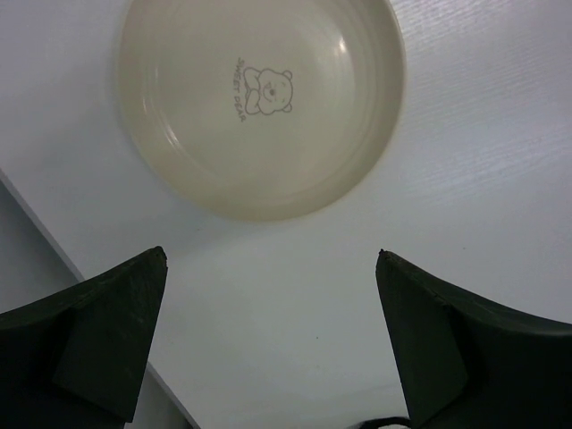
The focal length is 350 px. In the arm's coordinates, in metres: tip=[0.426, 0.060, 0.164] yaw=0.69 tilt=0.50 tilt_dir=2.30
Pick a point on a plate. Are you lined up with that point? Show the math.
Plate: pixel (261, 105)
Where the gripper would land: (283, 172)
Offset right in the image ≈ -0.015 m
Offset up in the image ≈ 0.053 m
Image right, in the arm's axes = (cos(yaw), sin(yaw)) = (cos(0.69), sin(0.69)) = (0.771, 0.637)
Image up, in the arm's axes = (-sin(yaw), cos(yaw)) = (-0.637, 0.771)
Move = offset right * image right + offset up * image up = -0.015 * (0.771, 0.637) + 0.053 * (-0.637, 0.771) = (-0.045, 0.031) m
Target = tip + move = (0.426, 0.060) + (-0.045, 0.031) = (0.381, 0.091) m
Length of the move = sqrt((-0.045)^2 + 0.031^2) = 0.055 m
Lined up (within 0.02 m)? 0.055 >= 0.02, so no
